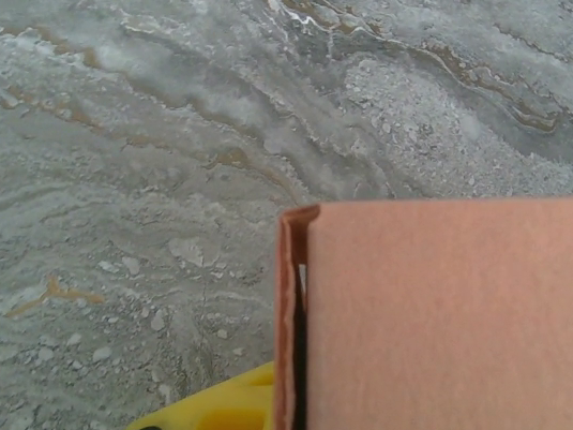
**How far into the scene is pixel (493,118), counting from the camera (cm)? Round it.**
Pixel (493,118) is at a depth of 19 cm.

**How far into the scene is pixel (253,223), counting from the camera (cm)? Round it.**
Pixel (253,223) is at a depth of 13 cm.

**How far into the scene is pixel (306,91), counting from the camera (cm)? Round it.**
Pixel (306,91) is at a depth of 16 cm.

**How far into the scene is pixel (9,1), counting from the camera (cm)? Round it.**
Pixel (9,1) is at a depth of 12 cm.

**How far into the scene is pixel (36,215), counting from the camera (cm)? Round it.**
Pixel (36,215) is at a depth of 11 cm.

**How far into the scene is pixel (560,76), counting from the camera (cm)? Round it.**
Pixel (560,76) is at a depth of 23 cm.

